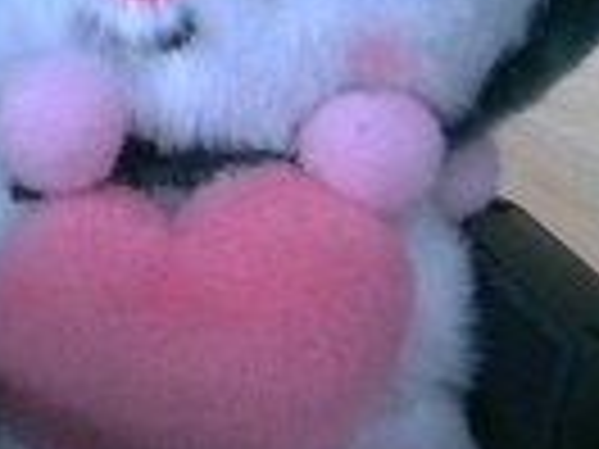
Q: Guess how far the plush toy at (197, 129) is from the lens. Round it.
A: 8cm.
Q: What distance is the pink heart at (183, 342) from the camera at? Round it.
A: 7cm.
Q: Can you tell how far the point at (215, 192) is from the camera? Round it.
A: 8cm.
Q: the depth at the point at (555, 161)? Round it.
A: 29cm.
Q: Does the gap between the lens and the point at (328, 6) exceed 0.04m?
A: Yes.
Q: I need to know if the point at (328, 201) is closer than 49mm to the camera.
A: No.
